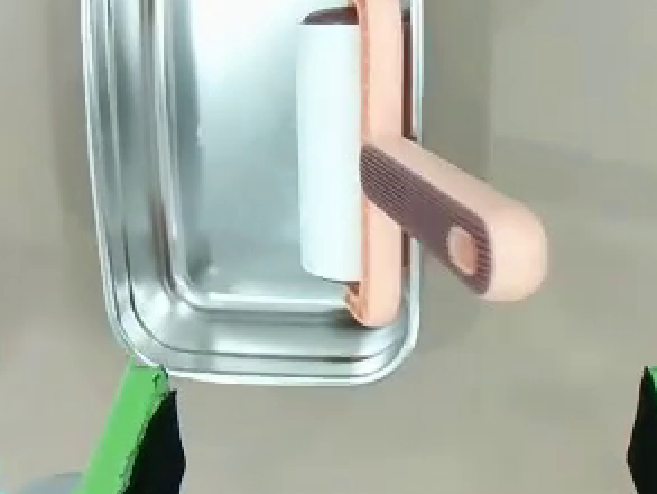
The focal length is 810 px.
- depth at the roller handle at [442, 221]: 8 inches
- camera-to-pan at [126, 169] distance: 13 inches
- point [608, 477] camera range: 15 inches
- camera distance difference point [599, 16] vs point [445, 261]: 4 inches
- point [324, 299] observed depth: 14 inches
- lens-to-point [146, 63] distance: 13 inches
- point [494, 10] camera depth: 13 inches
